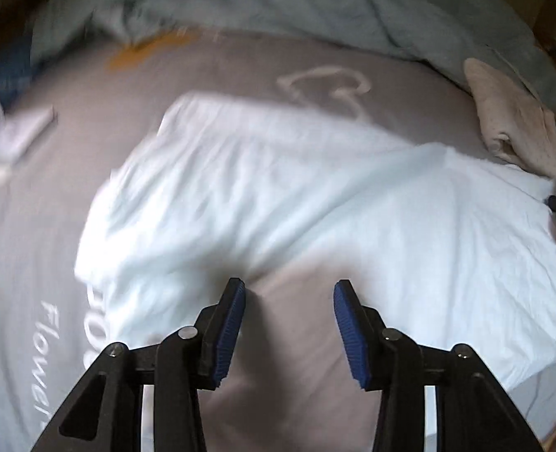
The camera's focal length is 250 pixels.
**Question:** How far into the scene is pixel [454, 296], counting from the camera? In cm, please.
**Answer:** Depth: 14.4 cm.

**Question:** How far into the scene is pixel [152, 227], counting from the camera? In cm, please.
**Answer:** Depth: 12.7 cm.

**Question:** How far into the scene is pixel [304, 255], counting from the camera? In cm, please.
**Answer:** Depth: 14.5 cm.

